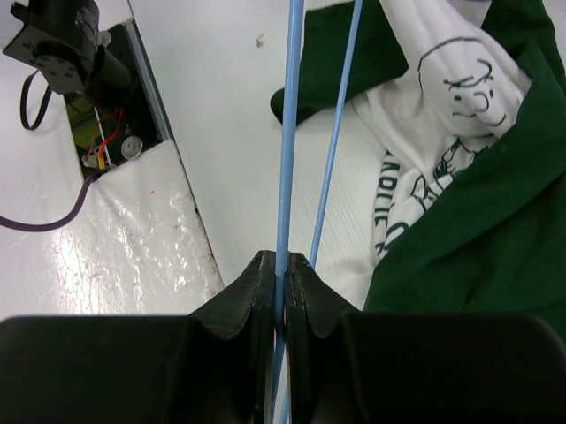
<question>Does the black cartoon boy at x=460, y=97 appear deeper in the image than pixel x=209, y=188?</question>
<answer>no</answer>
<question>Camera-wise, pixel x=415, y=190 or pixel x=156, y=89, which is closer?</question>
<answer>pixel x=415, y=190</answer>
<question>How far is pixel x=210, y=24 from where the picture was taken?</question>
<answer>44.1 cm</answer>
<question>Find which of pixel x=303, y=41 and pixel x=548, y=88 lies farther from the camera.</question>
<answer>pixel x=303, y=41</answer>
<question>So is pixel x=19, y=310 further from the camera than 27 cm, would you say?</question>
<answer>yes</answer>
